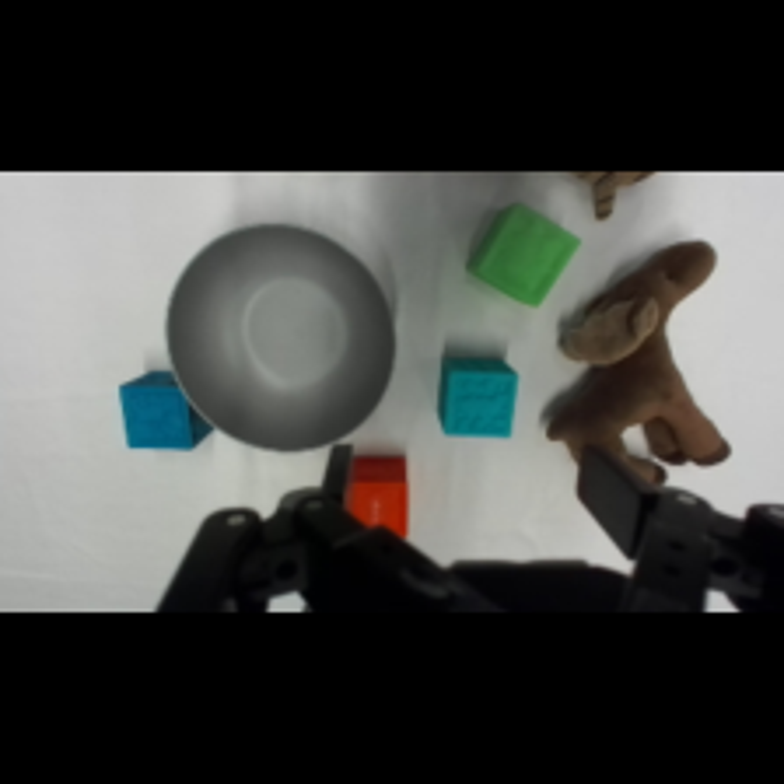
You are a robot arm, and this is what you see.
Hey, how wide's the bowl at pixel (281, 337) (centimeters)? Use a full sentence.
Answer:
Measured across, the bowl at pixel (281, 337) comes to 17.4cm.
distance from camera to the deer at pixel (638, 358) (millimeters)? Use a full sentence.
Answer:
From where the picture was taken, the deer at pixel (638, 358) is about 338mm away.
